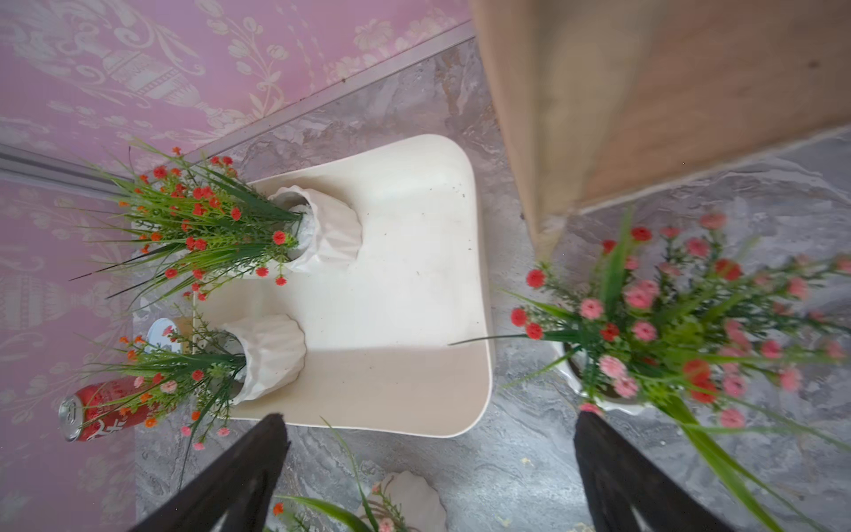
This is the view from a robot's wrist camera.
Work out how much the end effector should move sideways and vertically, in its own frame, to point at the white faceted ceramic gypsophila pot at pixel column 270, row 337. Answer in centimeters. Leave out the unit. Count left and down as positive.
(18.8, 14.7)

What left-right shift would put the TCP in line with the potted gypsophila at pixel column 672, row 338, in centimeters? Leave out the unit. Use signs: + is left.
-11.8

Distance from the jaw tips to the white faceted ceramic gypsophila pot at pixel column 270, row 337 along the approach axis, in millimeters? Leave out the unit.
217

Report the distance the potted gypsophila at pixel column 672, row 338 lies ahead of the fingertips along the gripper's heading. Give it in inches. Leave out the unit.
2.0

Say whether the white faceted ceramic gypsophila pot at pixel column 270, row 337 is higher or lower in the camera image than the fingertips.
higher

